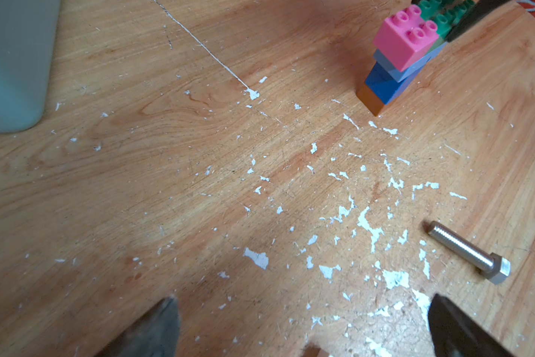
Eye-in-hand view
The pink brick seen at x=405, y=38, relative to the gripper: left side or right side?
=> right
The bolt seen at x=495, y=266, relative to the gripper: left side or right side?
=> right
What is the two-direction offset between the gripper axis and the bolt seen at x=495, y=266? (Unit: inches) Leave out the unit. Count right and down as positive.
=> (6.3, 2.9)
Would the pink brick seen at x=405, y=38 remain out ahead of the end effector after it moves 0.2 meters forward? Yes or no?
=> No.
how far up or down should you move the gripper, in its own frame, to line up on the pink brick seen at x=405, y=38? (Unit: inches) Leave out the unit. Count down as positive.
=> -3.3
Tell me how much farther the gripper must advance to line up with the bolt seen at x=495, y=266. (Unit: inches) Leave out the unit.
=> 3.5
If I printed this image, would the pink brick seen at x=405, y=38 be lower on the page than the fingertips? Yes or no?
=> No.
